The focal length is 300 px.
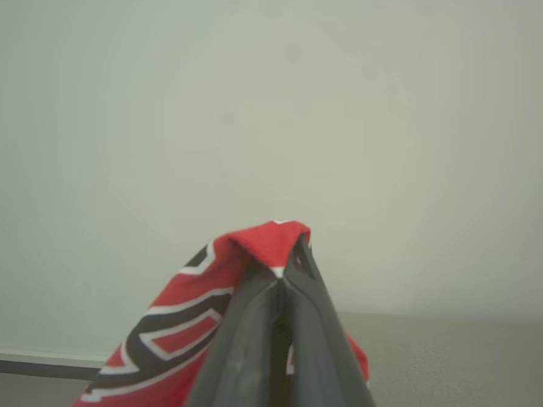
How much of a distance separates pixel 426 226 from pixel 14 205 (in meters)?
0.879

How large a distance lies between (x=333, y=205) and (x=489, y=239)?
396 millimetres

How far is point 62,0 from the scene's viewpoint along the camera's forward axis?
540mm

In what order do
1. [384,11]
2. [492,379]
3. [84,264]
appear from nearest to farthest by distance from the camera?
[492,379] < [384,11] < [84,264]

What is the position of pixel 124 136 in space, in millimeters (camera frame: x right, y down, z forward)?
(-283, -129, 605)

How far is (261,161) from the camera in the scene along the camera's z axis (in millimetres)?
623

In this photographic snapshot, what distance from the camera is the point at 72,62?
22.40 inches

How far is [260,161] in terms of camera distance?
623 mm

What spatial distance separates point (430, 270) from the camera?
68.1cm

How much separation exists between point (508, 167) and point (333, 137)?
404 mm

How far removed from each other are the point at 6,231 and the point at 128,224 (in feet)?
0.826

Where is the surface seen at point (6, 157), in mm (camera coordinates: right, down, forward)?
(-515, -89, 605)

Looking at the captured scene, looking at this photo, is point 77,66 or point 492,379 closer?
point 492,379

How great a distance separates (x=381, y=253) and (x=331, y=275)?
0.129 metres

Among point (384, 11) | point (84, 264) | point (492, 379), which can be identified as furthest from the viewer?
point (84, 264)

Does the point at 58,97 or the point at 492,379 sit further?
the point at 58,97

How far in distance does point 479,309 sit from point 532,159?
38.9 centimetres

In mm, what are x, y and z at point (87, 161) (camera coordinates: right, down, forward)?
(-360, -82, 613)

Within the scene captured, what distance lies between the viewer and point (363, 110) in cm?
59.5

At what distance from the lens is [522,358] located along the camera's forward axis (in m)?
0.431

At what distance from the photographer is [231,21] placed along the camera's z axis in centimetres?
55.3

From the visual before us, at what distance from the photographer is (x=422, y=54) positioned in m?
0.561

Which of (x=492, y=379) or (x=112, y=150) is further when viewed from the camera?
(x=112, y=150)
